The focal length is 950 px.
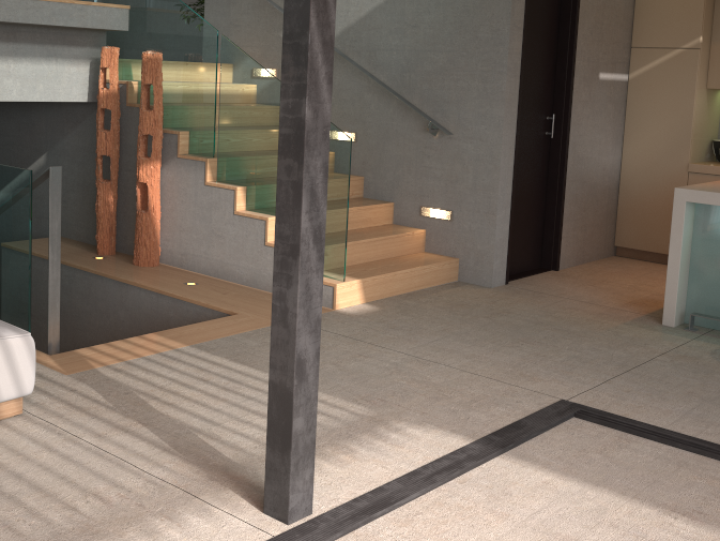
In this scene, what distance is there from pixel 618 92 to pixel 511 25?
1.91m

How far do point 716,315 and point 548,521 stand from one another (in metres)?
3.22

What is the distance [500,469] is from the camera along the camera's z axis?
3920 millimetres

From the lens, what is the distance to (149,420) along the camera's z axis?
4148 millimetres

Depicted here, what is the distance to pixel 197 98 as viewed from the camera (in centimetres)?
693

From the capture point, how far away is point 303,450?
3295mm

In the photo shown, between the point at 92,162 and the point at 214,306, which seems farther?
the point at 92,162

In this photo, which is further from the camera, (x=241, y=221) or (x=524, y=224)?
(x=524, y=224)

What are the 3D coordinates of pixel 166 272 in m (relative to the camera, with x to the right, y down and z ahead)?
(-1.44, 0.02, 6.99)

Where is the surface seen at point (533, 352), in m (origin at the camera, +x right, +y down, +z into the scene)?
(0.98, 0.46, 5.50)

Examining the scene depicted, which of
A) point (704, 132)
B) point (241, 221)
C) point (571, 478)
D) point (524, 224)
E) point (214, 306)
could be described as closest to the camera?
point (571, 478)

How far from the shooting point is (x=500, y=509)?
357 cm

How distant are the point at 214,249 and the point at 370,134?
5.45 feet

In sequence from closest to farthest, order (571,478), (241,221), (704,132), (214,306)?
(571,478)
(214,306)
(241,221)
(704,132)

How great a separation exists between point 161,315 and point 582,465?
340cm

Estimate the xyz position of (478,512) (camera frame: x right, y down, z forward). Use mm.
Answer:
(428, 870, 3538)

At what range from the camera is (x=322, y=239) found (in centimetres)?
318

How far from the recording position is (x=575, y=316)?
638cm

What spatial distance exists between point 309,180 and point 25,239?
88.7 inches

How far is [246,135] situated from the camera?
6.64 m

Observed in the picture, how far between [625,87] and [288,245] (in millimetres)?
5953

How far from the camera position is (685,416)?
461 centimetres
